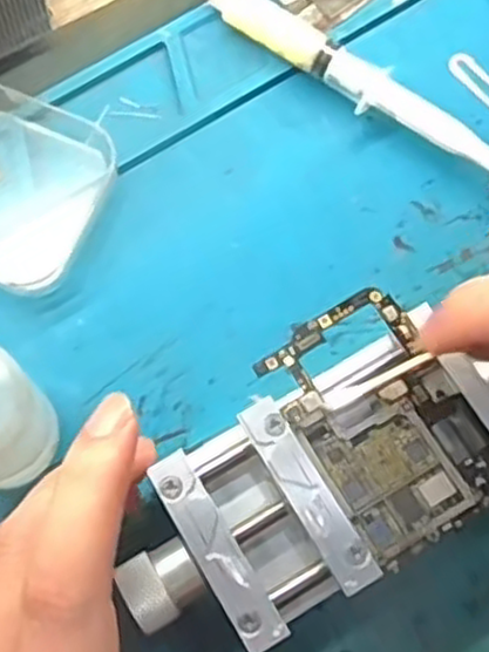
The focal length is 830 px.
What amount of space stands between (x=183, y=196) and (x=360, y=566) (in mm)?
135

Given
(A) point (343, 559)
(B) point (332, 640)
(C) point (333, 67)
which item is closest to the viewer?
(A) point (343, 559)

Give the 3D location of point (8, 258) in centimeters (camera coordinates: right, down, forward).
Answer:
(-7.7, -2.2, 26.5)

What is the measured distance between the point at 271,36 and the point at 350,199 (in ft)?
0.211

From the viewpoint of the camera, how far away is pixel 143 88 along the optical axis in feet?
0.974

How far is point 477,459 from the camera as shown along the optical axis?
23.9 centimetres

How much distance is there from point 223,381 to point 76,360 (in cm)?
4.9

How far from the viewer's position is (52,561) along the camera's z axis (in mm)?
175

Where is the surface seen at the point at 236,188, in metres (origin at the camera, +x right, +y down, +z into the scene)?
(-0.003, -0.049, 0.290)

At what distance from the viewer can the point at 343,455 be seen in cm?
23.7

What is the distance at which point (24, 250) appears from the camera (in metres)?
0.268

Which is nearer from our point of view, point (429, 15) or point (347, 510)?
point (347, 510)

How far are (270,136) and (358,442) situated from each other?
0.386 feet

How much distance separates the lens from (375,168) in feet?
0.965

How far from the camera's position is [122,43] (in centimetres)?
31.0

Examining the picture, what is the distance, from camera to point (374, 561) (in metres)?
0.228

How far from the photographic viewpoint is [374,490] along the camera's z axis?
0.771 feet

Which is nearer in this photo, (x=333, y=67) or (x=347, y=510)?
(x=347, y=510)

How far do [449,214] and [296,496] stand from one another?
0.116 m

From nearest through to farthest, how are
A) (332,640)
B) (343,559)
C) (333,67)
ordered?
(343,559) → (332,640) → (333,67)

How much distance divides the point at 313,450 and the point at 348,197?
0.099 meters

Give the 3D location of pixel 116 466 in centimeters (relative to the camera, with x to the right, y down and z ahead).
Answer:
(-2.9, 3.2, 18.7)
